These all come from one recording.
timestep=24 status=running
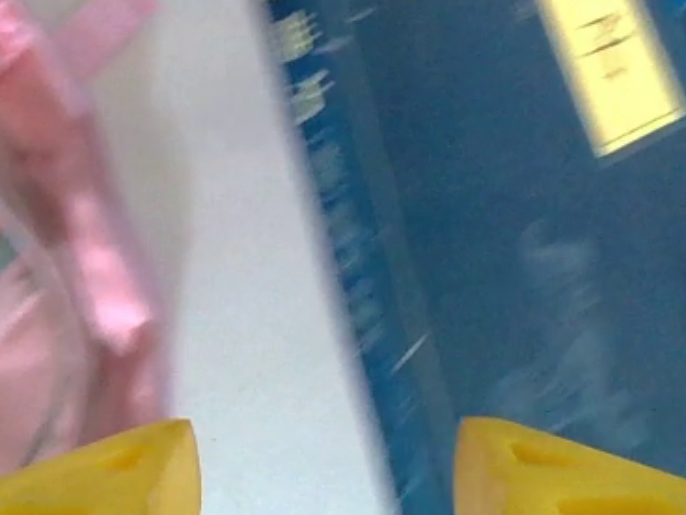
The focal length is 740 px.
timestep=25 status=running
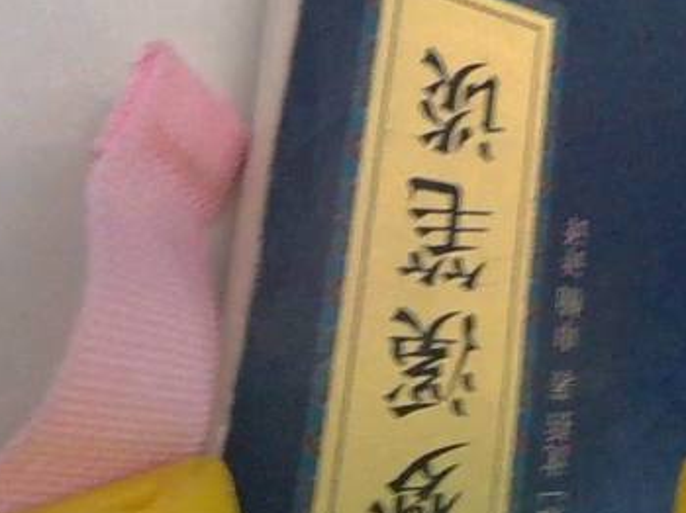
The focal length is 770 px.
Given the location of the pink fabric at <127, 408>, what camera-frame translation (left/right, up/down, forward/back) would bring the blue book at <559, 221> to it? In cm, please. Left by 5.3cm, down by 2.0cm, back by 3.3cm.
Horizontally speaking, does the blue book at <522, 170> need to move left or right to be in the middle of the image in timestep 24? Left.
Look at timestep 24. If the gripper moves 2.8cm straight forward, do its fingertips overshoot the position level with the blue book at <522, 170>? No.
